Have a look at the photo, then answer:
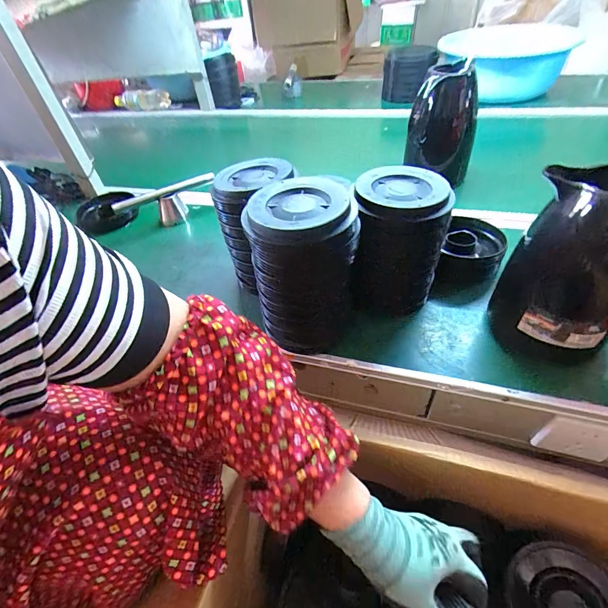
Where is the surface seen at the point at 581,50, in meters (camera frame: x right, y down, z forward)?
(1.218, -1.115, 1.530)

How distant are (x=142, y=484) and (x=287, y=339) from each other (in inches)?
8.61

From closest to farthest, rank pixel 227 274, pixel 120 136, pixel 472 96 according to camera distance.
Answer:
1. pixel 227 274
2. pixel 472 96
3. pixel 120 136

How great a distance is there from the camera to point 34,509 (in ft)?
0.945

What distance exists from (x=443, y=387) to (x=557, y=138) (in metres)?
0.981

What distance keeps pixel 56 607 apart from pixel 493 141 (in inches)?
50.80

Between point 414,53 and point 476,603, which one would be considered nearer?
point 476,603

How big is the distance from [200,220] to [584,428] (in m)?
0.714

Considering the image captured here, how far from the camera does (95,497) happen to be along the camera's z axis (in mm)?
286

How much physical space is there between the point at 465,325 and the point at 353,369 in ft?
0.539

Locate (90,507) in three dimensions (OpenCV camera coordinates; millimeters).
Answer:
(-174, 166, 284)

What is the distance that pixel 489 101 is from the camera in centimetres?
97.7

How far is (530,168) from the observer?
3.534ft

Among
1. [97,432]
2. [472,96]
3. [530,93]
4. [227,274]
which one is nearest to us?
[97,432]

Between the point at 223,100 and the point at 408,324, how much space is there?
1140mm

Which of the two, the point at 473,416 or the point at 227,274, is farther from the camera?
the point at 227,274

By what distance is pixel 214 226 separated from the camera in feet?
2.351

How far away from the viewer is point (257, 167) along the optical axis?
48.6 cm

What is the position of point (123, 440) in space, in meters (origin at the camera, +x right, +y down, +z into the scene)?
(-0.160, 0.121, 0.310)

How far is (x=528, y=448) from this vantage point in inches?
19.60

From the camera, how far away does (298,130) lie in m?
1.030

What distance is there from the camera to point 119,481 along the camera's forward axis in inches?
11.55

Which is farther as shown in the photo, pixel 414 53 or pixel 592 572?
pixel 414 53
